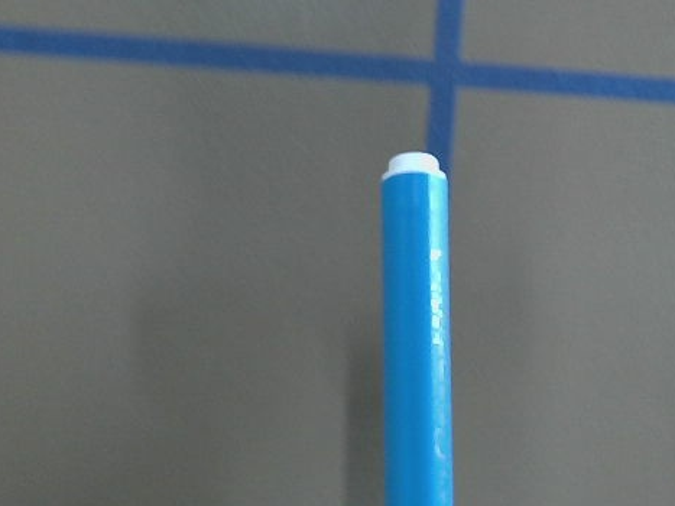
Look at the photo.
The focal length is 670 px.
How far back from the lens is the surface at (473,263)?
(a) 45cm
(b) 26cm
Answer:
b
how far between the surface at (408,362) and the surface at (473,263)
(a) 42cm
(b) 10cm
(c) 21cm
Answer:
b
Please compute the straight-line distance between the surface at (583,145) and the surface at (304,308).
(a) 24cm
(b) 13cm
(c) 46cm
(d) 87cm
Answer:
b
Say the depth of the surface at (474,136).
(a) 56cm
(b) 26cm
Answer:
b
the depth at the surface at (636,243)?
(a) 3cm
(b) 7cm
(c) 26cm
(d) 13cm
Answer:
c
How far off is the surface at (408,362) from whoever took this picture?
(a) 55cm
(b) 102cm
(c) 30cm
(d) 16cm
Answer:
d
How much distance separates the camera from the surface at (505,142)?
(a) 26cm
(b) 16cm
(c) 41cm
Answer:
a
